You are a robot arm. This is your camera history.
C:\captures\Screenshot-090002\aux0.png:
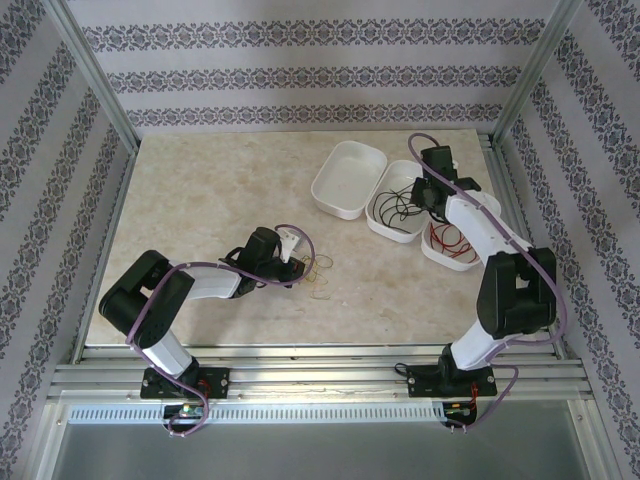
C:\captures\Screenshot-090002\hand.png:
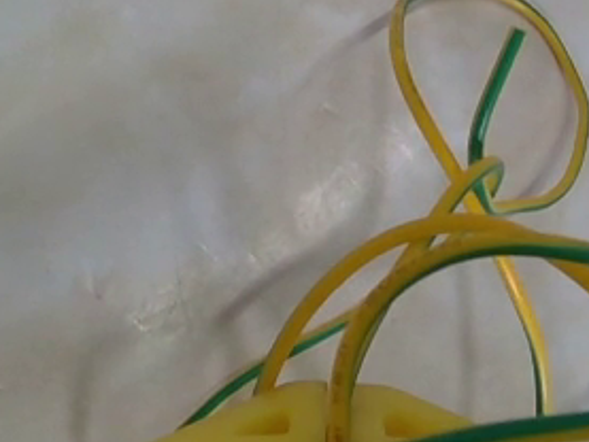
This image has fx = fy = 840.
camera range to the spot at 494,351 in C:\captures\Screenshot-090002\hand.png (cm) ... 12.6
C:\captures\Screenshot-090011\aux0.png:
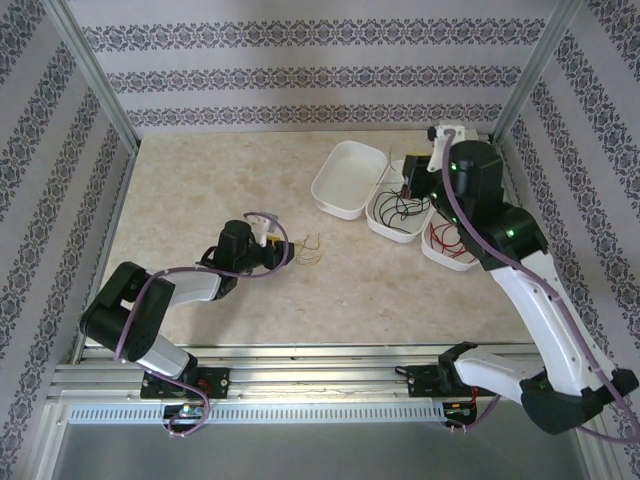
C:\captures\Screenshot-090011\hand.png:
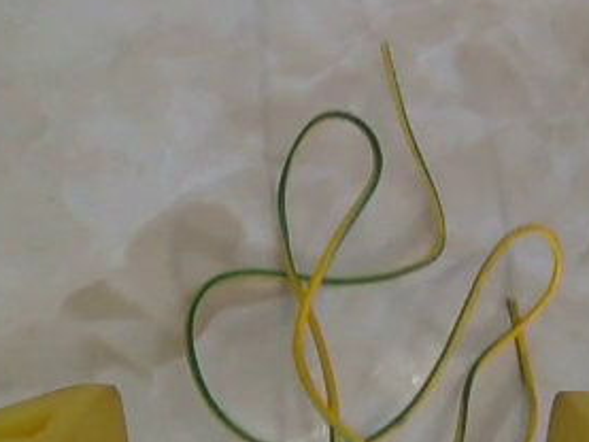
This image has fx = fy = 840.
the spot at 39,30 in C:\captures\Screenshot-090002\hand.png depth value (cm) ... 11.4
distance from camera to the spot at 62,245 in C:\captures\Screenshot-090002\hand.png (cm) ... 11.0
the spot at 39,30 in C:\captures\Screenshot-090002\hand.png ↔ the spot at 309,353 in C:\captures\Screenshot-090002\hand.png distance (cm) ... 5.8
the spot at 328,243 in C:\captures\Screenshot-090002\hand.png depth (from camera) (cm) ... 12.1
